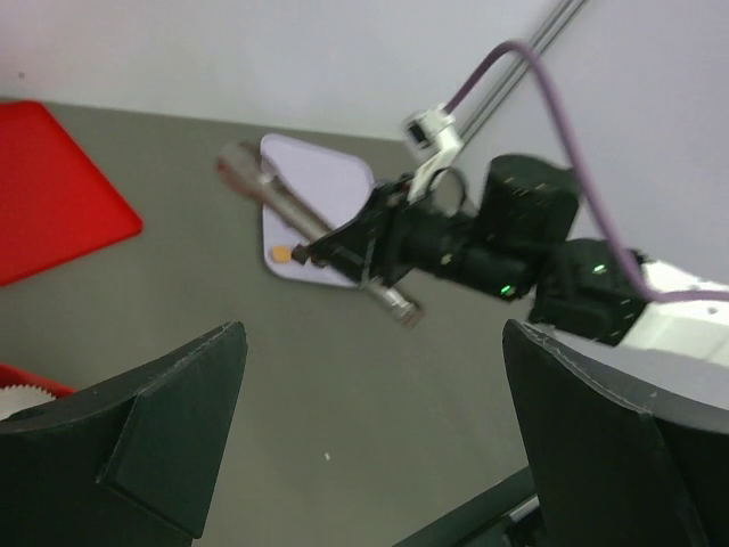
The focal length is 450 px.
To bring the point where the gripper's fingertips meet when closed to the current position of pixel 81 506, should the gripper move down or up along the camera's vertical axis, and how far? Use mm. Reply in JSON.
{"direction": "down", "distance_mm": 17}

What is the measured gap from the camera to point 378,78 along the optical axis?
84.1 cm

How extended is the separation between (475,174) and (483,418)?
0.62m

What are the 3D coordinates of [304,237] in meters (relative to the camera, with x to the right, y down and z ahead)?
(-0.067, -0.038, 0.457)

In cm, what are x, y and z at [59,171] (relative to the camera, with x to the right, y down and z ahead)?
(-40.4, -13.4, 57.2)

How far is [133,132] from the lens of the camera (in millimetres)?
668

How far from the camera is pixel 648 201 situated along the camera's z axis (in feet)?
2.55

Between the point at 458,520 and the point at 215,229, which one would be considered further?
the point at 215,229

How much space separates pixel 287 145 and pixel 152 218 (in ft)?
1.00

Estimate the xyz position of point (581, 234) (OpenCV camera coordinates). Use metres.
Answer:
(0.421, -0.080, 0.883)

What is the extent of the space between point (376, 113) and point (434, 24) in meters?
0.20

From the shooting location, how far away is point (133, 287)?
0.54 meters

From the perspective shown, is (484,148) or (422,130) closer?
(422,130)

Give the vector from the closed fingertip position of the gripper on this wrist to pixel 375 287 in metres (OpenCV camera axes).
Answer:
(0.004, -0.006, 0.279)

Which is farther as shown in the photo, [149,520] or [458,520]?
[458,520]

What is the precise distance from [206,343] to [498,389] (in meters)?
0.69

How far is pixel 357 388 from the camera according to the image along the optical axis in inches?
23.90

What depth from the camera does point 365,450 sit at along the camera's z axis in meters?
0.56

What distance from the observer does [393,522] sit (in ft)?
1.74

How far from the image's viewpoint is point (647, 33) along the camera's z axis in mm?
757

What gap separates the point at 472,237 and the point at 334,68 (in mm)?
546

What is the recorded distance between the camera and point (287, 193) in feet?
1.51

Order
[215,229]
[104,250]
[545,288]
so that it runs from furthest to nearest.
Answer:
[215,229] → [104,250] → [545,288]

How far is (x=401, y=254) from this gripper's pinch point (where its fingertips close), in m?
0.25

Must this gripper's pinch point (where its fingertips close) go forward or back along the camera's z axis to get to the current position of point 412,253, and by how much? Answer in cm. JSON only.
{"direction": "forward", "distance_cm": 24.3}

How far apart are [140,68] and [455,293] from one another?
0.62 metres

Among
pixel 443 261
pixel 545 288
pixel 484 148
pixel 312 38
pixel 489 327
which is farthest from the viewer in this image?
pixel 484 148
